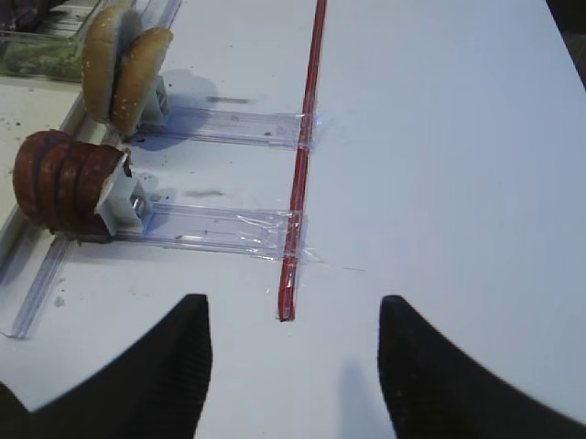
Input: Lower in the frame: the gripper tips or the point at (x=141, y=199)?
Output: the gripper tips
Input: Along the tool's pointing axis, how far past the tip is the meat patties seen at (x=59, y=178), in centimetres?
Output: 17.4 centimetres
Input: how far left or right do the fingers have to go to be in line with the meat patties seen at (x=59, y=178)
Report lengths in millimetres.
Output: 148 millimetres to the left
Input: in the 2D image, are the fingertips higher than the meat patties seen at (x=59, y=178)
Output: no
